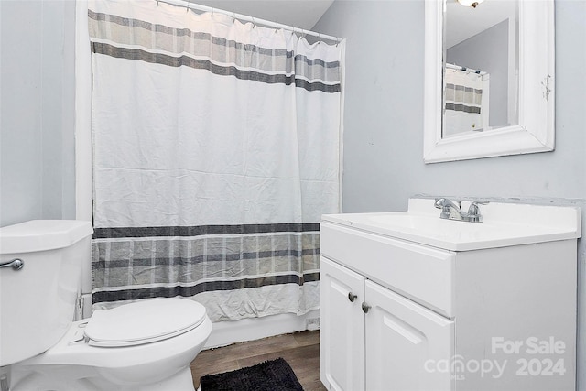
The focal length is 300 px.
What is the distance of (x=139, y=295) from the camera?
62.9 inches

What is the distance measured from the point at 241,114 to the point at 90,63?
0.79 m

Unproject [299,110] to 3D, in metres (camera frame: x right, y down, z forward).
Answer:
(0.04, -0.56, 1.93)

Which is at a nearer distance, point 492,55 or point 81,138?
point 492,55

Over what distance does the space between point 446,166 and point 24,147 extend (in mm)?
1713

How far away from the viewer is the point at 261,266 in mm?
1841

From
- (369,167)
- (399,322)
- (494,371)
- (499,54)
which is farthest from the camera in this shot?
(369,167)

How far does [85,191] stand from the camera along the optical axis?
1.49m

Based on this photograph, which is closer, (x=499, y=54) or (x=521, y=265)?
(x=521, y=265)

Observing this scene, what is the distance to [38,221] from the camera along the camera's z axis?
1.17m

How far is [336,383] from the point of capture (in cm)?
118

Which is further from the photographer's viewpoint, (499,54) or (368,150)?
(368,150)

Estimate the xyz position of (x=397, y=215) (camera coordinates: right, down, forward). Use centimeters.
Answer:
(47, 9, 133)

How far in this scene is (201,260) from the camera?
1.71 metres

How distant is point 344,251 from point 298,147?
0.96 m

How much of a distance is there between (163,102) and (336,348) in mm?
1487

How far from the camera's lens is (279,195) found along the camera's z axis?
1873mm

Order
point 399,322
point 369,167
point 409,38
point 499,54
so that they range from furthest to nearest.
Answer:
point 369,167 → point 409,38 → point 499,54 → point 399,322

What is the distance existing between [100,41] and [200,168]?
79cm

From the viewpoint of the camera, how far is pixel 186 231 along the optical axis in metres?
1.66

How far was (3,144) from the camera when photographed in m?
1.05

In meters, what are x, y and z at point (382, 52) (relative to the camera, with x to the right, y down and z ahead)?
(0.50, -0.80, 1.65)

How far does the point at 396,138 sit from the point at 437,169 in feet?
1.05
